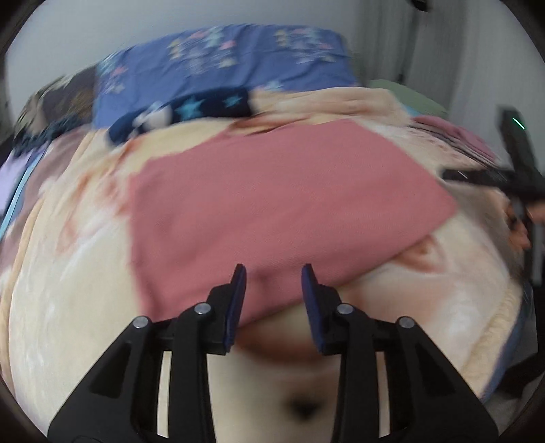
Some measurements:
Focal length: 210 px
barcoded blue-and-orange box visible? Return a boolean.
False
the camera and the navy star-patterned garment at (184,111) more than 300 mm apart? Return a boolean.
True
